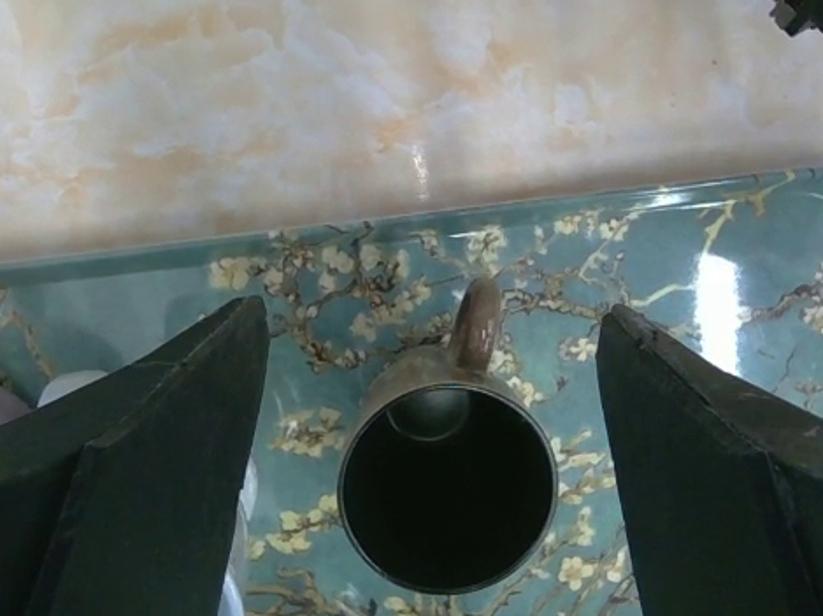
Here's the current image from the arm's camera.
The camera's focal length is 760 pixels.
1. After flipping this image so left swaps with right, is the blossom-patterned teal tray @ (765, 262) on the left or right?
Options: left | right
left
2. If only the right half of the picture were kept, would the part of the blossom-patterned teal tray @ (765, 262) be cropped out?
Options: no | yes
no
